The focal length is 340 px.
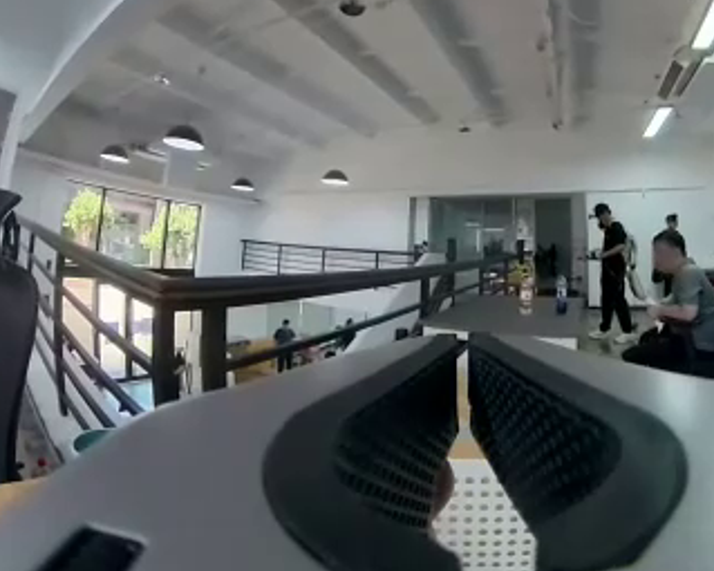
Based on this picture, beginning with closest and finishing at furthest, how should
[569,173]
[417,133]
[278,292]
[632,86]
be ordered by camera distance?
[278,292]
[632,86]
[569,173]
[417,133]

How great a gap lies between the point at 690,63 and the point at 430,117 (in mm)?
4471

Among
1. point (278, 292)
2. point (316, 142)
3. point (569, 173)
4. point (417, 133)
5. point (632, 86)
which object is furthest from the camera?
point (316, 142)

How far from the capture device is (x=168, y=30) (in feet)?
11.32

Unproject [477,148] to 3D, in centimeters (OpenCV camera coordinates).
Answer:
(203.8, -231.5, 525.3)

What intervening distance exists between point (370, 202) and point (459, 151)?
6.380 feet

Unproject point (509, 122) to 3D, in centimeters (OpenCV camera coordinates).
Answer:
(253.8, -272.8, 488.7)

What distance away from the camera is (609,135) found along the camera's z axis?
4.07m

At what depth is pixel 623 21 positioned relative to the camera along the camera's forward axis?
1.95 meters

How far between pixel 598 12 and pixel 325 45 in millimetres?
3323

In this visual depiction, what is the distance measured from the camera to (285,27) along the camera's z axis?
137.48 inches

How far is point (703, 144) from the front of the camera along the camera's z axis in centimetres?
322.6

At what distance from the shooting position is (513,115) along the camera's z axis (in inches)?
189.39

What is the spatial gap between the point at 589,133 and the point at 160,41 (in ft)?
22.24

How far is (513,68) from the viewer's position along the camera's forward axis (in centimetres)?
353.1

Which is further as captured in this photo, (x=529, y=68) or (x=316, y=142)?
(x=316, y=142)

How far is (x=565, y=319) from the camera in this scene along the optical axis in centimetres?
167.9

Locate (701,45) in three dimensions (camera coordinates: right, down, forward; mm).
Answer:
(2748, -1778, 1322)

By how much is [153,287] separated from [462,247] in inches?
214.39

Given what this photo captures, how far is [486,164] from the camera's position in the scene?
17.094 feet

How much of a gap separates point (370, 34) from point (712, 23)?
3770mm

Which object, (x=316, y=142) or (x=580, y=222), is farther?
(x=316, y=142)
